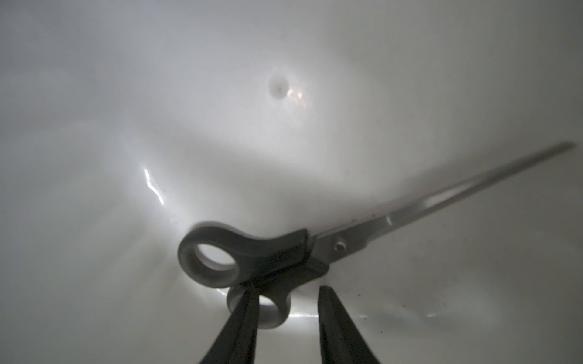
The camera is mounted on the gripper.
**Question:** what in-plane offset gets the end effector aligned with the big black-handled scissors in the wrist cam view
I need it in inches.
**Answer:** left by 0.3 inches, then up by 0.5 inches

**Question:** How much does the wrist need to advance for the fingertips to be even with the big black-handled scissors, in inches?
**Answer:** 0.3 inches

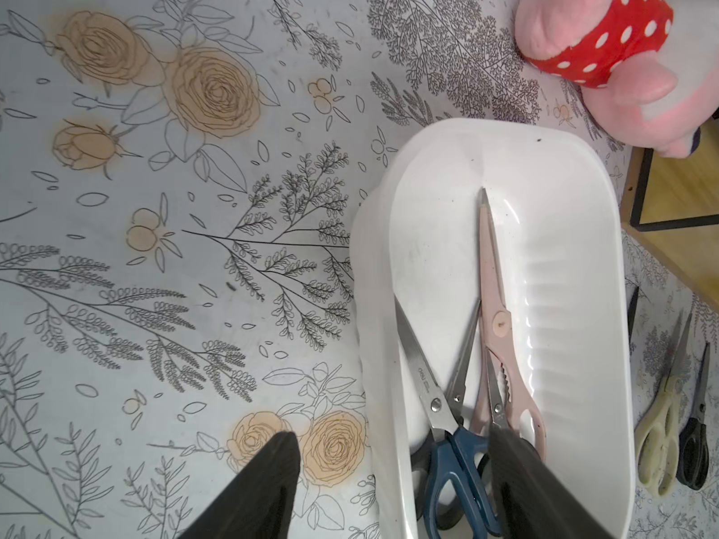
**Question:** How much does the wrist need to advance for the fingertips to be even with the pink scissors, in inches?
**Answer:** 4.1 inches

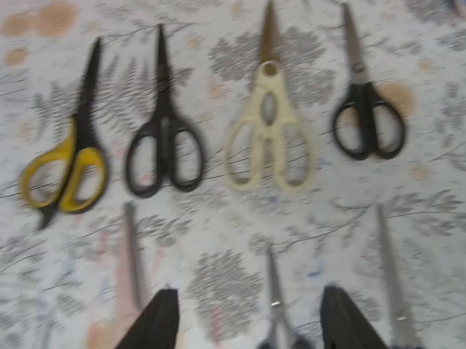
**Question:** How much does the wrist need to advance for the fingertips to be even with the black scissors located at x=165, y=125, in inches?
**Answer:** 7.7 inches

